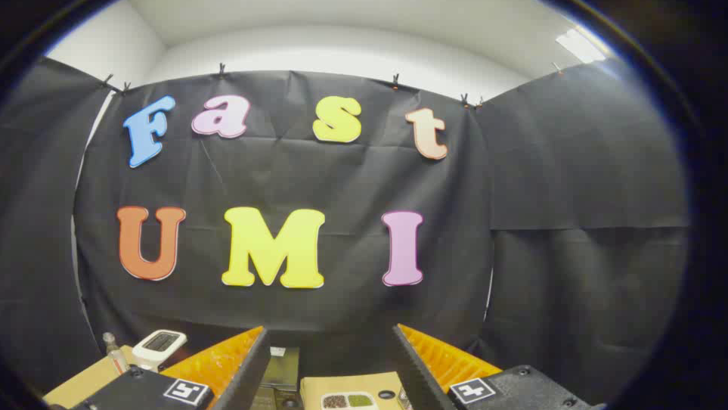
What depth does the camera see the divided dish seen at <350, 407> at? Give it in centimeters. Tell me briefly.

Estimated at 44.8 centimeters.

So is the point at <394, 107> further from the camera than 180 centimeters, would you say?

no

How far away from the viewer does the toaster oven seen at <279, 394> sit? Give it in centimeters. Tell me briefly.

Looks like 31.7 centimeters.

Measure the straight-line distance from the toaster oven seen at <279, 394> to the point at <290, 292>. Give it in centimeters. Tell me briefly.

Looks like 44.9 centimeters.

i need the depth for the point at <294, 110>
Give it in centimeters. Tell me briefly.

88.7 centimeters, roughly.

In terms of distance from the camera, by what margin does the point at <394, 233> exceed the point at <290, 292>? Give it in centimeters. Tell me briefly.

Roughly 12.7 centimeters.

Work out how far the scale seen at <159, 346> is from the camera's viewpoint. Give it in centimeters. Tell me briefly.

Roughly 40.0 centimeters.

What is the depth value of the point at <408, 355>? Give it in centimeters. Tell me briefly.

Estimated at 10.0 centimeters.

